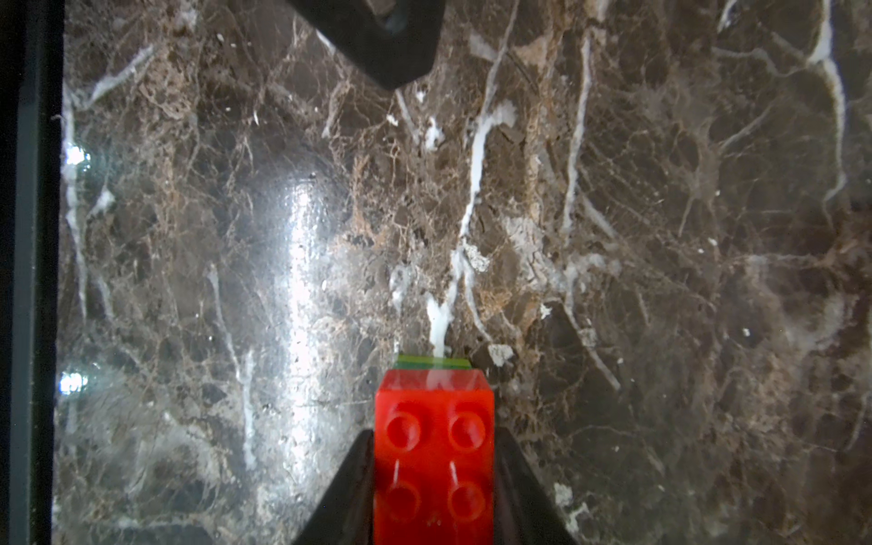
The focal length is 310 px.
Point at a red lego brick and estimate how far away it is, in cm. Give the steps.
Pixel: (434, 405)
Opposite edges: (374, 457), (492, 457)
Size in pixels = 492 − 374 = 118 px
Actual size ≈ 3.0 cm
Depth = focal length × actual size / size in pixels = 310 × 3.0 / 118 = 7.9 cm
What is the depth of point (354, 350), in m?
0.13
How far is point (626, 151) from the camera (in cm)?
13.4
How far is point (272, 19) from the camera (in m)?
0.13
